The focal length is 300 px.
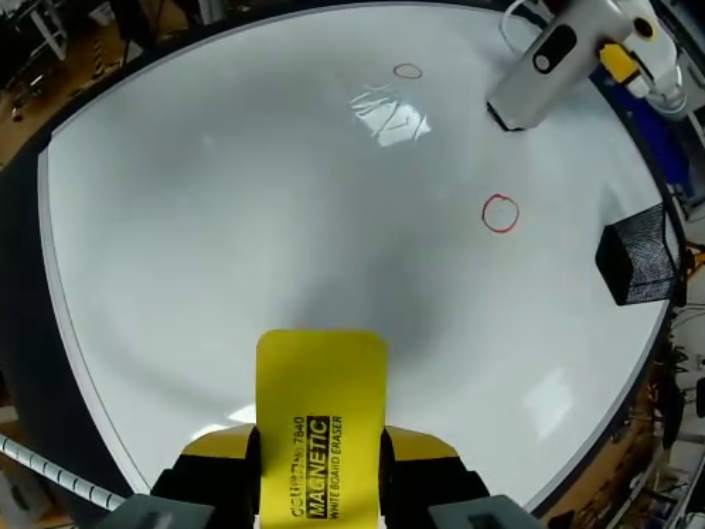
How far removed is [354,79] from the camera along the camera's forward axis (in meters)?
0.24

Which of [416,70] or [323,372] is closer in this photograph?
[323,372]

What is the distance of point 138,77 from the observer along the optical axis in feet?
0.70

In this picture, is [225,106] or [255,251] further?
[225,106]

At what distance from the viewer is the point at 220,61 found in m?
0.23

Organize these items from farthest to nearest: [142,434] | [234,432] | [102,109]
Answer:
[102,109] → [142,434] → [234,432]

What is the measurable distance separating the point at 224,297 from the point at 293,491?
0.13m

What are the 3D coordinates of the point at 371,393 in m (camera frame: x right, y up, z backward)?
(0.007, -0.045, -0.097)

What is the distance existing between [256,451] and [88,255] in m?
0.21

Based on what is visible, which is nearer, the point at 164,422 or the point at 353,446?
the point at 353,446

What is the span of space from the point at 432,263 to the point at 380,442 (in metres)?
0.14

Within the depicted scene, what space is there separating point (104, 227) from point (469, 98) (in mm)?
356

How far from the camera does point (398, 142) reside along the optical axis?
0.23 meters

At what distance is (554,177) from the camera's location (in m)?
0.26

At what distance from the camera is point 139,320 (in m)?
0.16

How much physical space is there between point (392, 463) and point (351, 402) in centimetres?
2.7

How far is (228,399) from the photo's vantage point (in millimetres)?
162

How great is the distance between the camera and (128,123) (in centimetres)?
19.8

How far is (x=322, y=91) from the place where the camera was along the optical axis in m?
0.23

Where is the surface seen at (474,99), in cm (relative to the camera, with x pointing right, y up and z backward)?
(13.1, 17.5, -26.1)

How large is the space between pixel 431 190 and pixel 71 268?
0.968 feet

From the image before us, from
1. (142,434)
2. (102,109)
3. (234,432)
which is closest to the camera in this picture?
(234,432)

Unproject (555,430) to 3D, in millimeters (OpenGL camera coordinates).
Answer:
(191, -140, -192)
